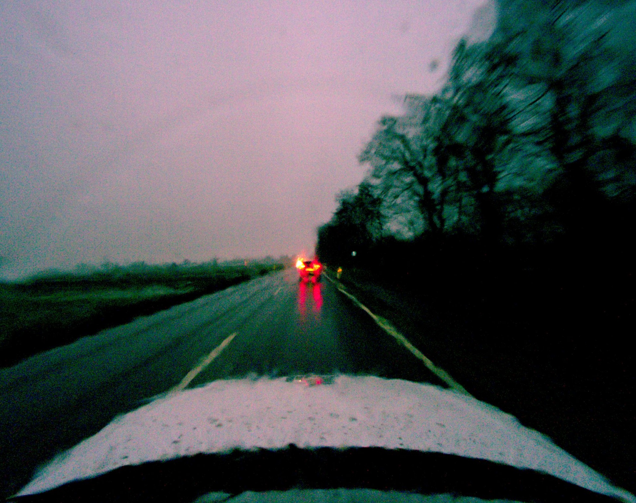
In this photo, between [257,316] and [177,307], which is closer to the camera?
[257,316]

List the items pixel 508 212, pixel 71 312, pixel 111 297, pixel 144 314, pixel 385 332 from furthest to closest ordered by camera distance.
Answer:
pixel 111 297
pixel 71 312
pixel 144 314
pixel 508 212
pixel 385 332

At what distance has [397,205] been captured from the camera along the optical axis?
30.4 meters

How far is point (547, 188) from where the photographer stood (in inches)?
278

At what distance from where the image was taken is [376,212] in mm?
26728

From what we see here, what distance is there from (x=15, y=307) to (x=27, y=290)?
1963 centimetres

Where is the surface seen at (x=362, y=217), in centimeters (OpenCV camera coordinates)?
(682, -514, 4863)

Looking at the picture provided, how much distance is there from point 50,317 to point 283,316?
1942cm

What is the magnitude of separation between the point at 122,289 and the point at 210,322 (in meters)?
35.8

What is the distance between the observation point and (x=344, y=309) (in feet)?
30.6

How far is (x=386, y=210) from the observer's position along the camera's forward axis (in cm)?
2830

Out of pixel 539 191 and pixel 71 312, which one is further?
pixel 71 312

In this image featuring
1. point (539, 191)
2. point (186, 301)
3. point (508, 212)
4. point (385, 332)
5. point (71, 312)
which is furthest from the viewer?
point (71, 312)

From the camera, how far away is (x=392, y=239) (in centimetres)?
2534

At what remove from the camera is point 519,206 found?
8.11 meters

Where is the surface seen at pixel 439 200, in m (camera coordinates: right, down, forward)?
(9.05, -3.70, 23.48)

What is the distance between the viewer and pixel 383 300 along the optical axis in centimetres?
1262

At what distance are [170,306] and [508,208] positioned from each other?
12.2 meters

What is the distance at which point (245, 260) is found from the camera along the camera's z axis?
142 feet

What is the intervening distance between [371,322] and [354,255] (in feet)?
111

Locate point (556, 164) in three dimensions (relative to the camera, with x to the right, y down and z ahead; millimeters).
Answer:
(5061, -1812, 6801)

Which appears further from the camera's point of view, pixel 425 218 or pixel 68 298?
pixel 68 298

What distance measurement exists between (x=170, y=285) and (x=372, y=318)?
34842 mm
